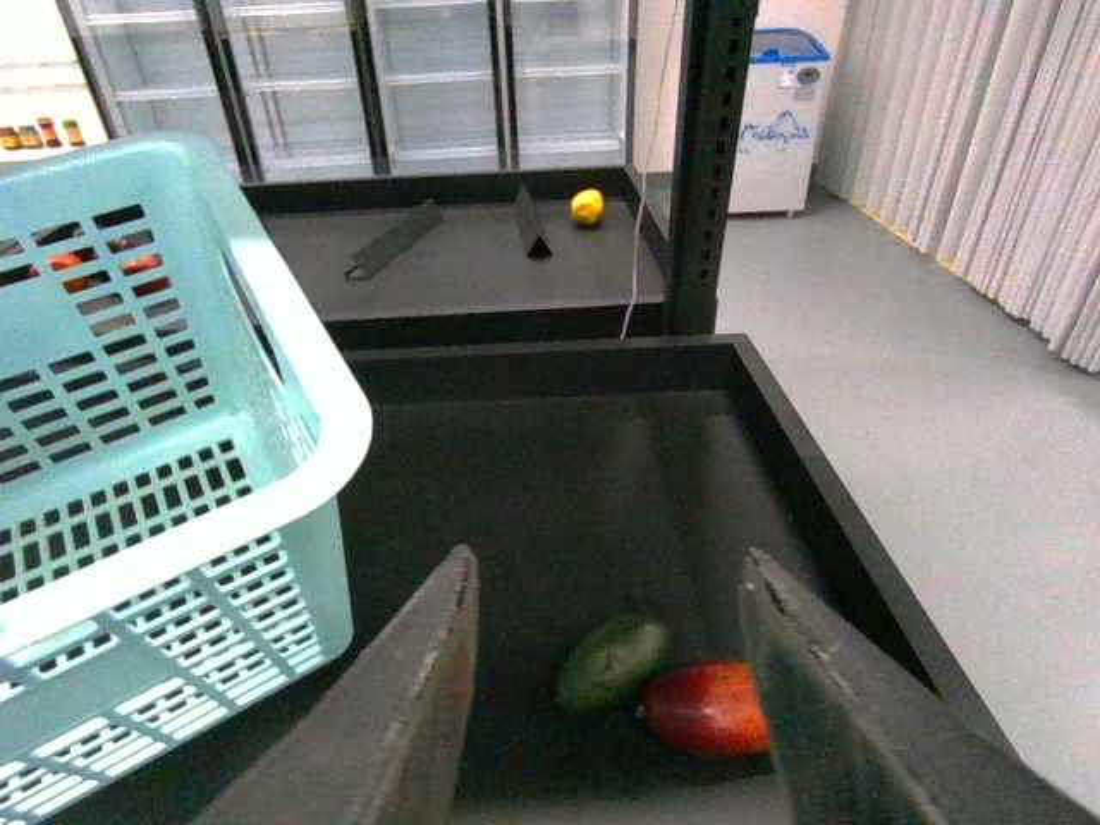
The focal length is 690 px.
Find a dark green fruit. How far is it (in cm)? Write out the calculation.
Location: (624, 652)
Opposite edges: (570, 710), (651, 619)
Size in the image = sqrt((651 - 570)^2 + (710 - 619)^2) = 122 px
True size: about 9.1 cm
Depth = focal length * true size / size in the image = 690 * 9.1 / 122 = 51.5 cm
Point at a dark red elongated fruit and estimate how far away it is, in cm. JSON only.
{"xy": [700, 708], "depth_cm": 46.2}
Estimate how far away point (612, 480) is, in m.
0.747
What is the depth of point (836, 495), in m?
0.637
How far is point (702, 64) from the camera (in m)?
0.714
